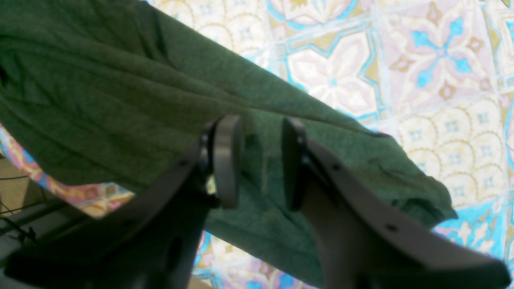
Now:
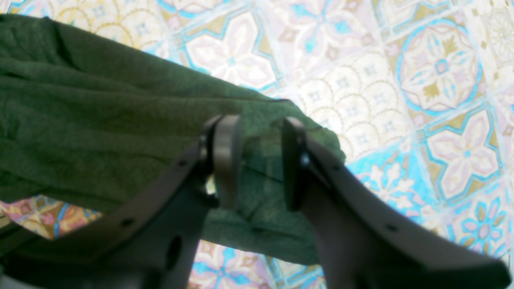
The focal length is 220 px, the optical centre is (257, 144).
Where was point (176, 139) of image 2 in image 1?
[259, 155]
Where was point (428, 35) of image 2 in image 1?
out of view
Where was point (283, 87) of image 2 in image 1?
[383, 120]
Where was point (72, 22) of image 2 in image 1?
[176, 15]
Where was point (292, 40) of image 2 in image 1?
[405, 70]
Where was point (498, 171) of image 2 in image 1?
out of view
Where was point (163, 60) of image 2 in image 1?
[262, 70]
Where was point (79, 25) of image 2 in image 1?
[182, 19]
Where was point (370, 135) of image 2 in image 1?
[468, 188]
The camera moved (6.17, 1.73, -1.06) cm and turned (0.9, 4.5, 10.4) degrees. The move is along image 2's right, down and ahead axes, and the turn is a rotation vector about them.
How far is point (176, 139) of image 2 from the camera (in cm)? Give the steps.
Match in image 1: (259, 155)
Lens distortion: small
Corrected for the turn = (259, 155) rotated by (-0.9, -4.5, -10.4) degrees = (244, 159)
Shift in x = 244 - 176 = 68 px
Pixels from centre = 244 - 257 = -13 px
Depth = (focal length · move right - pixels from centre · move ahead) / shift = (220 · 6.17 - (-13) · (-1.06)) / 68 = (1357.4 - 13.78) / 68 = 1343.62 / 68 = 19.8 cm
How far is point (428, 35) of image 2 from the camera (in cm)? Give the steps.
Match in image 1: out of view, so can't triangulate
Depth ≈ 20.4 cm
